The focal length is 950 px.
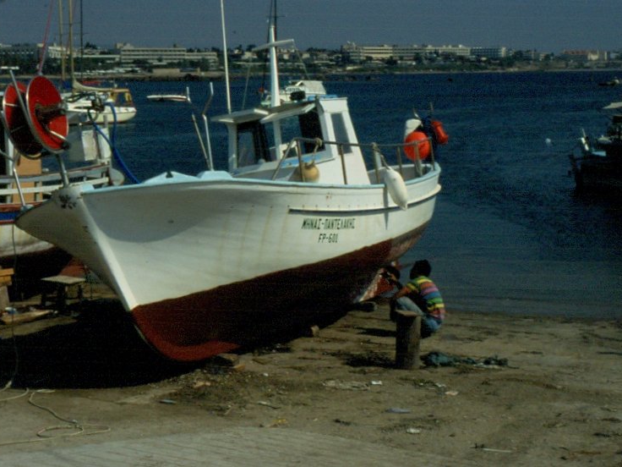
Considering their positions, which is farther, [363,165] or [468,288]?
[468,288]

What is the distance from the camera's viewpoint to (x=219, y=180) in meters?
10.1

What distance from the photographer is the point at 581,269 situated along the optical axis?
20.7 metres

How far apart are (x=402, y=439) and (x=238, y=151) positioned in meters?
7.14

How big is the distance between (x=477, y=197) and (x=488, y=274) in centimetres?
1384

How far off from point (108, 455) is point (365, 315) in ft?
24.8

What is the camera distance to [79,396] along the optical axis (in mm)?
10074

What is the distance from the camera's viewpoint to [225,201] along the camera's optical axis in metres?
10.4

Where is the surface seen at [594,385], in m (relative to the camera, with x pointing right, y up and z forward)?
(3.09, -1.65, 10.39)

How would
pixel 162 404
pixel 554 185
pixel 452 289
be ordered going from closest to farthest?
pixel 162 404 → pixel 452 289 → pixel 554 185

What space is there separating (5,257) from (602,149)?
1029 inches

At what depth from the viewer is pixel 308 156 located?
13.6 m

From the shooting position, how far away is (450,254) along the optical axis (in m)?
22.0

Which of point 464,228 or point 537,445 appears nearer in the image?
point 537,445

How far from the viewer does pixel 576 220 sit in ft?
94.0

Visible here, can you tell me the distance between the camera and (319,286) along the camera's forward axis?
41.7 feet

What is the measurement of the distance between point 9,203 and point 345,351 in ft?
22.0

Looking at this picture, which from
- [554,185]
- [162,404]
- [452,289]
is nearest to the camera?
[162,404]

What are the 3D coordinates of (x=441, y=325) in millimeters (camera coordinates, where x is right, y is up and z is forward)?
(1859, -1306, 13568)

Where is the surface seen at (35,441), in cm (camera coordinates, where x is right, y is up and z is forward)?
(-239, -180, 828)

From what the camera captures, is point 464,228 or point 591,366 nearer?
point 591,366

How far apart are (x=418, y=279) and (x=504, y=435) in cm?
424

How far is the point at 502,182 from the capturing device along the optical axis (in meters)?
37.3
